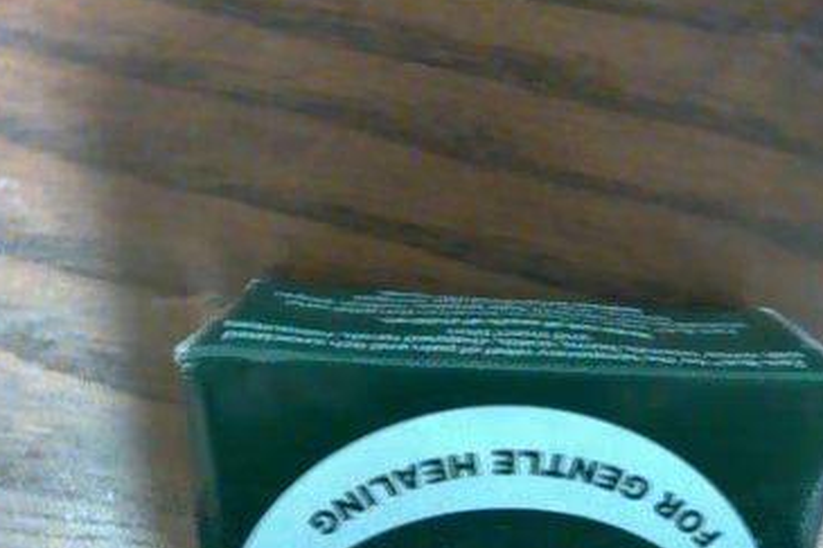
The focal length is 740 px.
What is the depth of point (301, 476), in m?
0.07
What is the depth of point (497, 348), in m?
0.07
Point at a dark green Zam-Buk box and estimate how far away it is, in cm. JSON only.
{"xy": [517, 479], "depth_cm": 6.9}
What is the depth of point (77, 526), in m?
0.10
